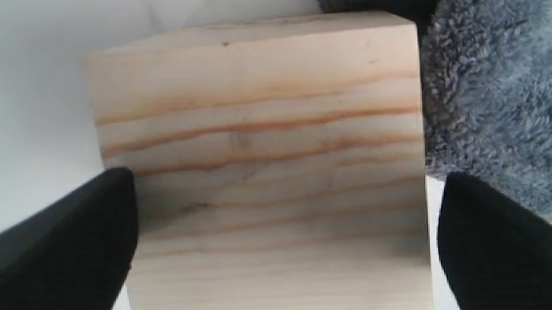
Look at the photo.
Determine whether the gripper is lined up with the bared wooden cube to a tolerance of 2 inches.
yes

